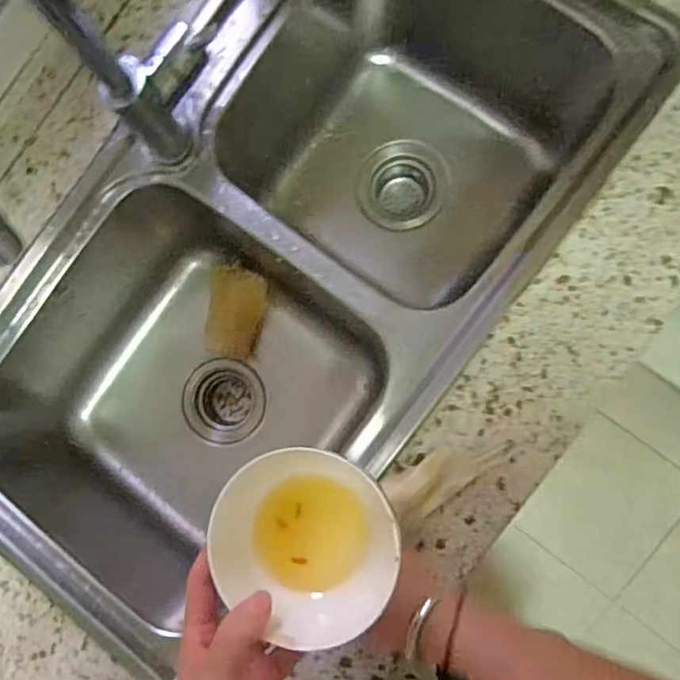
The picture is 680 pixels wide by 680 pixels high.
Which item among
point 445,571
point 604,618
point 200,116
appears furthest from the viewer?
point 604,618

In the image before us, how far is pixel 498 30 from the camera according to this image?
2.354 feet

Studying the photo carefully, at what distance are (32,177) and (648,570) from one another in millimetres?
1276

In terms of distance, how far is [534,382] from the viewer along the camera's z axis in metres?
0.514

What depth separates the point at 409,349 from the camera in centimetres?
53.3

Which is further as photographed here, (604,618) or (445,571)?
(604,618)

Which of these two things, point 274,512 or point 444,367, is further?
point 444,367

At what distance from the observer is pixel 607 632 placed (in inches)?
45.93

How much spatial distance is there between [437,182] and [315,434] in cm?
34.4

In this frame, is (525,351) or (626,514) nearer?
(525,351)

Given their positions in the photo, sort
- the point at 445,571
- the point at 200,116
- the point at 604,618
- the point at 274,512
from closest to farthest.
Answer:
the point at 274,512 < the point at 445,571 < the point at 200,116 < the point at 604,618

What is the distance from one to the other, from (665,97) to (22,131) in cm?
58.3

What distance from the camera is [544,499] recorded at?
1.275 meters

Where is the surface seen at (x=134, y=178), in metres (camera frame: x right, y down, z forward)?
(-0.201, -0.153, 0.558)

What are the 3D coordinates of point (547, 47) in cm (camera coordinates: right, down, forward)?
(23.0, -32.8, 70.5)

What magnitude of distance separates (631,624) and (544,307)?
38.27 inches

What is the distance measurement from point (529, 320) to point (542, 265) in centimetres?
4.8

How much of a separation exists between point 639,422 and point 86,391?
1.046 meters

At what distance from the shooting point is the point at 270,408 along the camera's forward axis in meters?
0.742

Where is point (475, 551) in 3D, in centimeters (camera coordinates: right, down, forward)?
(11.3, 18.3, 50.1)

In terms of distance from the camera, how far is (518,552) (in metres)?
1.196

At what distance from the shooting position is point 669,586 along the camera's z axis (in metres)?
1.193

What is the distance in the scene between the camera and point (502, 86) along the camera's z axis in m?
0.733
